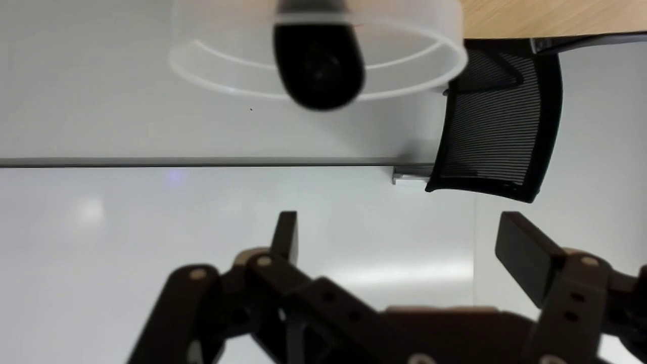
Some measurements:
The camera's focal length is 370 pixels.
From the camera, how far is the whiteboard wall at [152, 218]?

Roughly 113.4cm.

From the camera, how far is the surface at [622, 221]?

Roughly 132.7cm.

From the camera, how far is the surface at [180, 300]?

Roughly 9.6cm.

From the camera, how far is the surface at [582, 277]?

Roughly 10.4cm.

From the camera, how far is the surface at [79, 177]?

Roughly 110.1cm.

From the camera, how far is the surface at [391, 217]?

Roughly 123.5cm.

